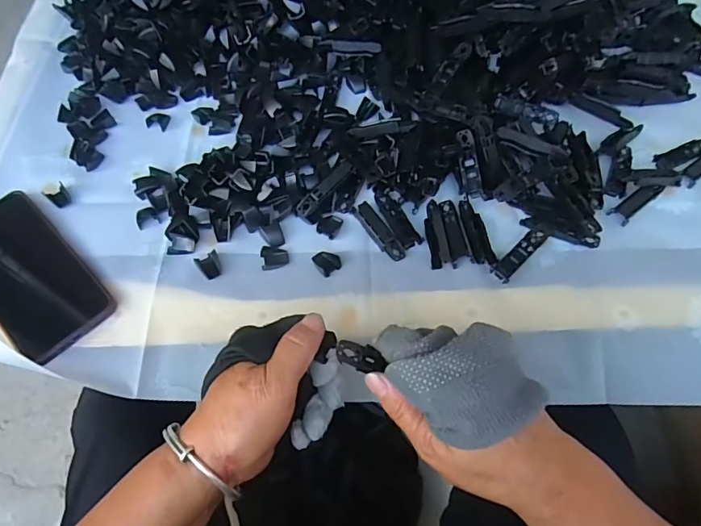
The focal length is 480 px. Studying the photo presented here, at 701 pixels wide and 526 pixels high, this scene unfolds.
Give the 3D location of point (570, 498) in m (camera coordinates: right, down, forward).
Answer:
(0.118, 0.127, 0.264)

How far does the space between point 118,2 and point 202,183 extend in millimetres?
266

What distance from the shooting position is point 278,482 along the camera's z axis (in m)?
0.625

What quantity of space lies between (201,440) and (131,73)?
413 mm

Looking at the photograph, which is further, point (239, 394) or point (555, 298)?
point (555, 298)

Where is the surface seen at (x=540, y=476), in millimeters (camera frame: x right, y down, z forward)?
(102, 115, 265)

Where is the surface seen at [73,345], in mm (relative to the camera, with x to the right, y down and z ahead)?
(-218, 65, 367)

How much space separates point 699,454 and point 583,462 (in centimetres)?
62.0

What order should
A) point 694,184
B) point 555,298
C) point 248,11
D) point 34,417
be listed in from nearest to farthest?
point 555,298 < point 694,184 < point 248,11 < point 34,417

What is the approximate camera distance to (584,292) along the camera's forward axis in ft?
1.312

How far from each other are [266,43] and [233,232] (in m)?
0.222

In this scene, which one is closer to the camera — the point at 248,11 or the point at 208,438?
the point at 208,438

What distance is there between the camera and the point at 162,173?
0.448 m

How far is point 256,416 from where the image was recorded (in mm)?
264

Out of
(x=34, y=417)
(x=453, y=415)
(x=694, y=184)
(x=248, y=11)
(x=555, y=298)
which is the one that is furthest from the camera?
(x=34, y=417)

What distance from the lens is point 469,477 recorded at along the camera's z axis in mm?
269

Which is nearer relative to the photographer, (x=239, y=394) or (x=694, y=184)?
(x=239, y=394)

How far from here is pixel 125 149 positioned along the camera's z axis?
46.6 cm

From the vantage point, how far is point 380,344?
0.962 feet

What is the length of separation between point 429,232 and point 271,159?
0.521ft

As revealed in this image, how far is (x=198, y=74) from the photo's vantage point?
1.643ft

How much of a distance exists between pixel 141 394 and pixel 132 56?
36.6 centimetres

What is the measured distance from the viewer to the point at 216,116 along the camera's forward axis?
0.482 meters
